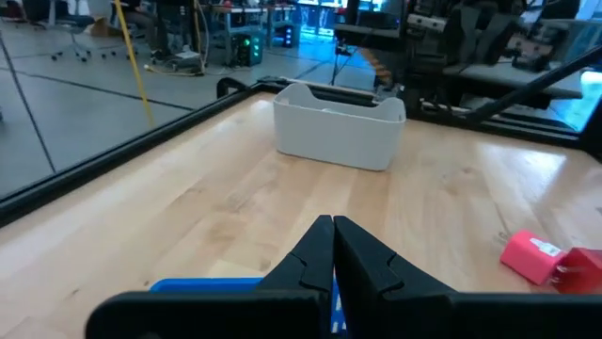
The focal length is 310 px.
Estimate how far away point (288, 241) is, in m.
0.32
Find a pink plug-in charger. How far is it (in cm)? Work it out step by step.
Location: (531, 255)
Opposite edges: (520, 274), (541, 240)
Size in the image = sqrt((541 - 520)**2 + (274 - 240)**2) = 40 px
Physical size ~ 3.9 cm
Depth = focal length * physical size / size in the image = 310 * 3.9 / 40 = 30.2 cm
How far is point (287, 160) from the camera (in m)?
0.47
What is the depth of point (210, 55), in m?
4.31
